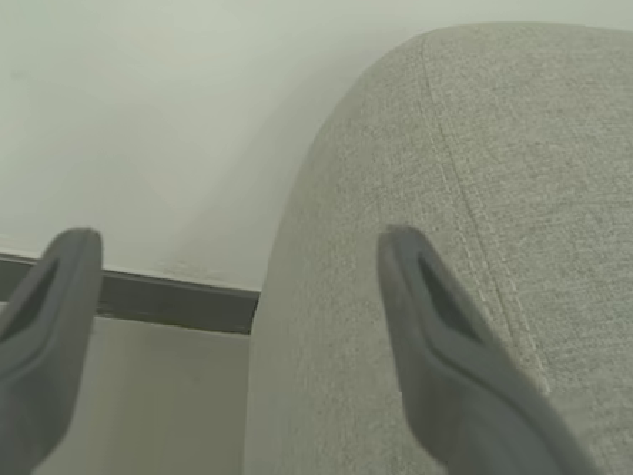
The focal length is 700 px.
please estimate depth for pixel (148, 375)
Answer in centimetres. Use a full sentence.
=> Along the camera's viewing axis, pixel (148, 375) is 54.1 cm out.
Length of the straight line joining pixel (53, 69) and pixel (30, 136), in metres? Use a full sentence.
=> The direct distance between pixel (53, 69) and pixel (30, 136) works out to 0.057 m.
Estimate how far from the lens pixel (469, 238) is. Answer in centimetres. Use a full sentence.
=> Pixel (469, 238) lies at roughly 22.5 cm from the camera.
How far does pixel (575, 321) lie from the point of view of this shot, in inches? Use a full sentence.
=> In camera coordinates, pixel (575, 321) has a depth of 7.3 in.
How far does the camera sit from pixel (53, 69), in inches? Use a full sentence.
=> From the viewpoint of this photo, pixel (53, 69) is 17.3 in away.
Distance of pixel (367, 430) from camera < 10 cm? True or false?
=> False
